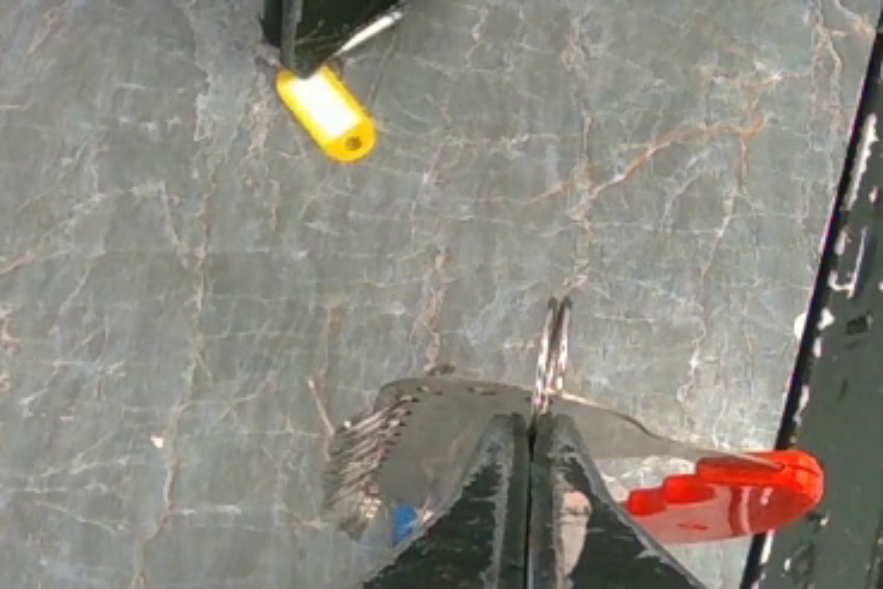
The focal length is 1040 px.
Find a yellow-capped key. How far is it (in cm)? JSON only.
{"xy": [321, 99], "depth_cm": 39.9}
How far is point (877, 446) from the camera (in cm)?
39.0
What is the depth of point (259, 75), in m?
0.41
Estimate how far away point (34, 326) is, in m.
0.37
